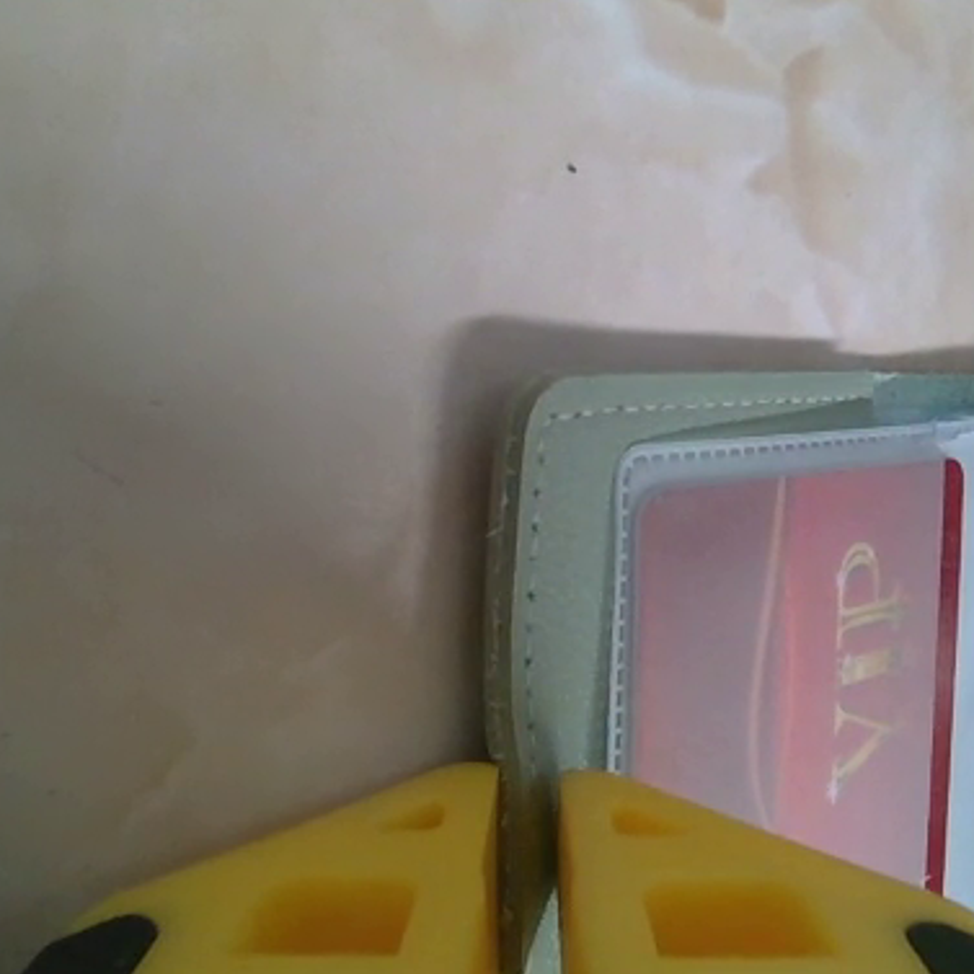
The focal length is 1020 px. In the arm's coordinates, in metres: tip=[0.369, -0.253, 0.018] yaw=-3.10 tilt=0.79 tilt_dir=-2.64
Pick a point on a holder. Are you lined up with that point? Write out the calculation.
Holder: pixel (564, 567)
Spot straight below the gripper: (529, 816)
Offset right in the image: about 0.002 m
Offset up in the image: about 0.024 m
Image right, in the arm's axes = (cos(yaw), sin(yaw)) = (cos(-3.10), sin(-3.10)) = (-0.999, -0.042)
Image up, in the arm's axes = (-sin(yaw), cos(yaw)) = (0.042, -0.999)
Move = offset right * image right + offset up * image up = 0.002 * (-0.999, -0.042) + 0.024 * (0.042, -0.999) = (-0.001, -0.024) m
Target = tip + move = (0.369, -0.253) + (-0.001, -0.024) = (0.368, -0.277) m
Length of the move = sqrt((-0.001)^2 + (-0.024)^2) = 0.024 m
Lined up (within 0.02 m)? 0.024 >= 0.02, so no
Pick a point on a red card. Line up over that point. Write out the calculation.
Red card: pixel (797, 670)
Spot straight below the gripper: (529, 816)
Offset right in the image: about 0.037 m
Offset up in the image: about 0.005 m
Image right, in the arm's axes = (cos(yaw), sin(yaw)) = (cos(-3.10), sin(-3.10)) = (-0.999, -0.042)
Image up, in the arm's axes = (-sin(yaw), cos(yaw)) = (0.042, -0.999)
Move = offset right * image right + offset up * image up = 0.037 * (-0.999, -0.042) + 0.005 * (0.042, -0.999) = (-0.037, -0.007) m
Target = tip + move = (0.369, -0.253) + (-0.037, -0.007) = (0.332, -0.260) m
Length of the move = sqrt((-0.037)^2 + (-0.007)^2) = 0.038 m
Lined up already (within 0.02 m)? 0.038 >= 0.02, so no
